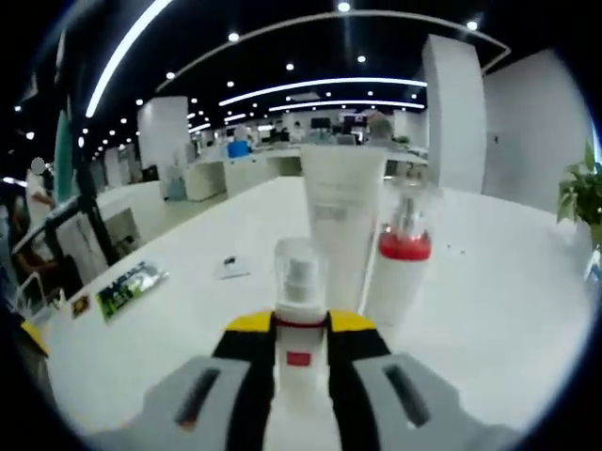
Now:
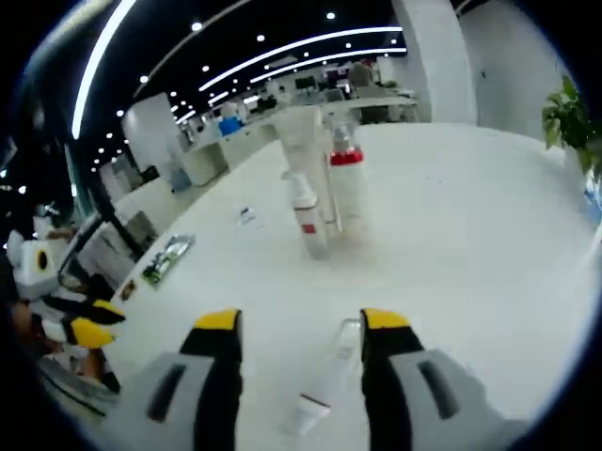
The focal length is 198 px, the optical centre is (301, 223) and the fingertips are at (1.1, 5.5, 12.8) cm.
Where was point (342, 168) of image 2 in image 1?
[401, 264]
